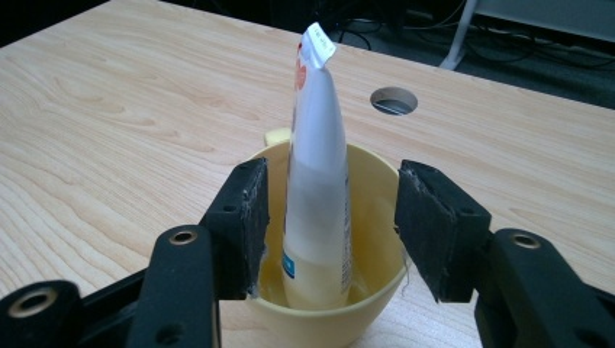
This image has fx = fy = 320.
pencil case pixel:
Not in view.
the tube @ (316, 145) or point (296, 268) farther away:
point (296, 268)
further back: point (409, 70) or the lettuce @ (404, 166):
No lettuce in this image.
